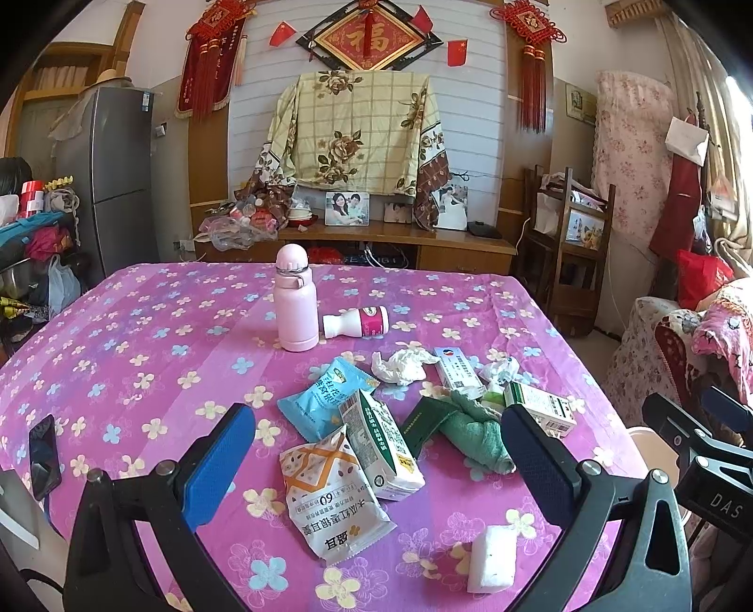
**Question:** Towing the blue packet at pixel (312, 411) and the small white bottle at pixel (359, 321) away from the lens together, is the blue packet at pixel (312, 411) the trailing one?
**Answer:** yes

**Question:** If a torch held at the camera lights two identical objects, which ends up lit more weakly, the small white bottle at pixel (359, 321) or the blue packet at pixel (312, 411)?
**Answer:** the small white bottle

